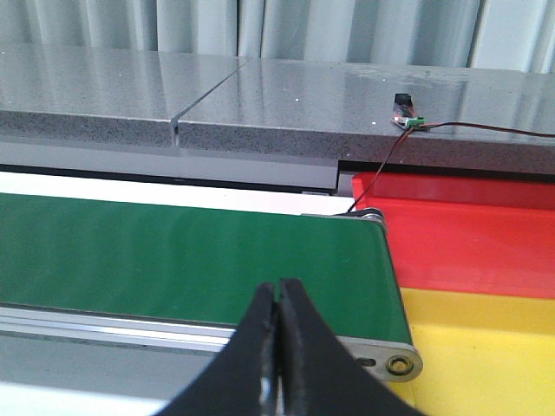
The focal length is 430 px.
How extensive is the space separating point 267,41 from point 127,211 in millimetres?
936

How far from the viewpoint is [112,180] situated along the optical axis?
616mm

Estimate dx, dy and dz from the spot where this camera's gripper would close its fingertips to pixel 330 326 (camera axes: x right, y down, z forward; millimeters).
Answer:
(32, 49, 152)

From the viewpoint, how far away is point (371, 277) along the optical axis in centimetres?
31.5

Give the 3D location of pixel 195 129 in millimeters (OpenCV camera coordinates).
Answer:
(-105, -91, 567)

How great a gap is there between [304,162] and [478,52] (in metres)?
0.818

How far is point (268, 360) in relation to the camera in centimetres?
7.7

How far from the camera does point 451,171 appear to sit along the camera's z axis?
22.51 inches

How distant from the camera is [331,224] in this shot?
382mm

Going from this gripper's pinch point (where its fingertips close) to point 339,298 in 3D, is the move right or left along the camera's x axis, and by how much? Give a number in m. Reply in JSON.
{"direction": "right", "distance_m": 0.041}

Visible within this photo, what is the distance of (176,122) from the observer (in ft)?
1.867

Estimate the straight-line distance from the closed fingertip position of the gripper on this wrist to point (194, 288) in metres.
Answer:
0.193

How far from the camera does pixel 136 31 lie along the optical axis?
124.5 cm

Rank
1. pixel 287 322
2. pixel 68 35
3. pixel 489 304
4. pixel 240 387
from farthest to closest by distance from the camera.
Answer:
pixel 68 35, pixel 489 304, pixel 287 322, pixel 240 387

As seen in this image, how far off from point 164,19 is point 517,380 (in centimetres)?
120.6

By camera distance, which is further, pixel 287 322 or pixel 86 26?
pixel 86 26

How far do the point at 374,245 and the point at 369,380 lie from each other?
292 mm

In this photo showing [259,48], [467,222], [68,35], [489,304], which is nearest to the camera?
[489,304]

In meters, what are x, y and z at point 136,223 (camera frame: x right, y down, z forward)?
(-0.120, 0.022, 0.372)

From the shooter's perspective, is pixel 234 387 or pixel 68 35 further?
pixel 68 35

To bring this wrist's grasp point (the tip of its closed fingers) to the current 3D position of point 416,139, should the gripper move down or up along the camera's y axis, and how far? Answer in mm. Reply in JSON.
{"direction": "up", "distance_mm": 105}

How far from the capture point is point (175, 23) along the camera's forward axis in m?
1.229

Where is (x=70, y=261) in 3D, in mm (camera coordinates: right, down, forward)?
(-152, 47, 321)

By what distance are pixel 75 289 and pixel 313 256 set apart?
0.173 meters

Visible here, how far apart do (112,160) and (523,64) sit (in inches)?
41.78

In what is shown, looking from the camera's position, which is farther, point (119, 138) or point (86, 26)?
point (86, 26)

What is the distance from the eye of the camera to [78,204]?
400mm
